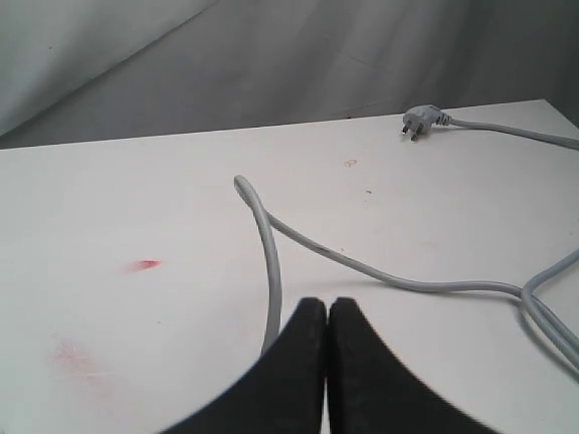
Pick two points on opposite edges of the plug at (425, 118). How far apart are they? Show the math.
True size ≈ 5.3 cm
Endpoints: (402, 129), (441, 111)
Apparent size = √((441 − 402)² + (129 − 111)²) = 43 px
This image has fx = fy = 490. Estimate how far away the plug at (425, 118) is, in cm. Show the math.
Distance from the camera = focal length × true size ÷ apparent size = 490 × 5.3 ÷ 43 = 60.4 cm
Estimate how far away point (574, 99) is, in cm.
97.7
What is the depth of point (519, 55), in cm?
93.6
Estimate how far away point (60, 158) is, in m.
0.65
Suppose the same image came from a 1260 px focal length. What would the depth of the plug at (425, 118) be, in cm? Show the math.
Distance from the camera = focal length × true size ÷ apparent size = 1260 × 5.3 ÷ 43 = 155.3 cm
